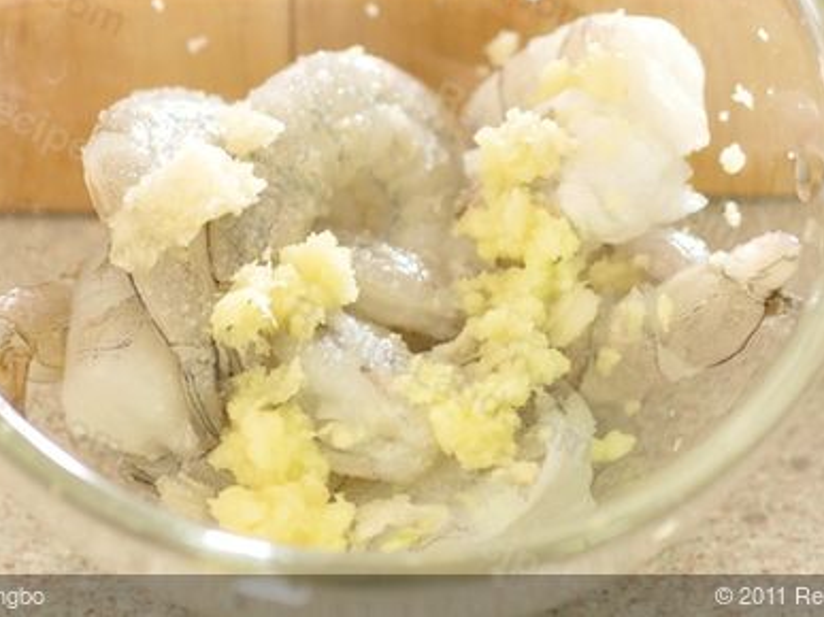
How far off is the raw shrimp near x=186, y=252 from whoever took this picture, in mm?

418 mm.

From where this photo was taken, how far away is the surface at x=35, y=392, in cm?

42.8 cm.

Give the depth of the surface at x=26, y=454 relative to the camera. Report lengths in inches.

15.1 in.

